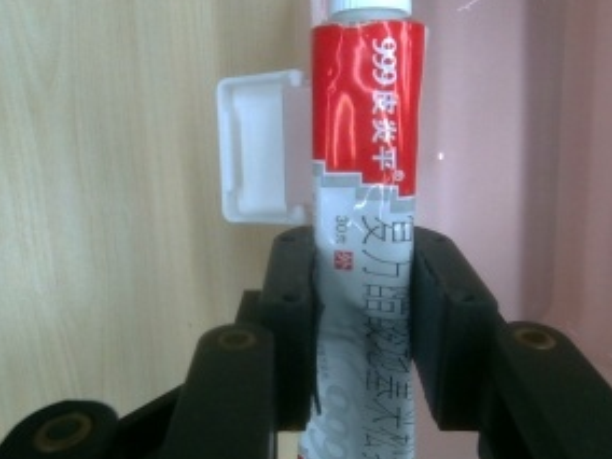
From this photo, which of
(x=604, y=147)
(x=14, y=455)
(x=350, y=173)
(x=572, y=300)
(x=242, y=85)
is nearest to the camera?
(x=14, y=455)

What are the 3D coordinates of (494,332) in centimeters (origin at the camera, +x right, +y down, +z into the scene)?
(2.8, 1.6, 6.9)

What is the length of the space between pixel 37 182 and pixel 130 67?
0.08 m

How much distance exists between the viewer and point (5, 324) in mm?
257

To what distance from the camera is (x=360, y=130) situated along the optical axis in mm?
79

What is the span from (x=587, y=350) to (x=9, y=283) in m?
0.30

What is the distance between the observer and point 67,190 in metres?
0.25

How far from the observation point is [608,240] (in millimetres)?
225

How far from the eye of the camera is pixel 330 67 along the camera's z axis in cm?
8.0

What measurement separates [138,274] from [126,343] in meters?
0.04

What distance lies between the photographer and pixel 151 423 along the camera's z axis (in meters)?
0.07

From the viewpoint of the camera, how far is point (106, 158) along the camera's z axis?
24.8 centimetres

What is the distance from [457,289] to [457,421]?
21 mm

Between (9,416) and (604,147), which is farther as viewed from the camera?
(9,416)

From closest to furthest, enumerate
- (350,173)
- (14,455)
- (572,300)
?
(14,455) < (350,173) < (572,300)

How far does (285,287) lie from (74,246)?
0.21m

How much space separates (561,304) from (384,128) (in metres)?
0.23

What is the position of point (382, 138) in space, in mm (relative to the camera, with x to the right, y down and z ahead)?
(13, -15, 79)

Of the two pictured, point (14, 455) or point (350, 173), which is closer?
point (14, 455)

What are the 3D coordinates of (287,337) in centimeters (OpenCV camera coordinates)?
(-0.3, 1.7, 7.3)

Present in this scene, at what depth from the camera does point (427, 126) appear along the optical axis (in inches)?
10.05

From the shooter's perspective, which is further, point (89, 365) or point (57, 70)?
point (89, 365)

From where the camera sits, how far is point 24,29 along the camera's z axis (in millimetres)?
236
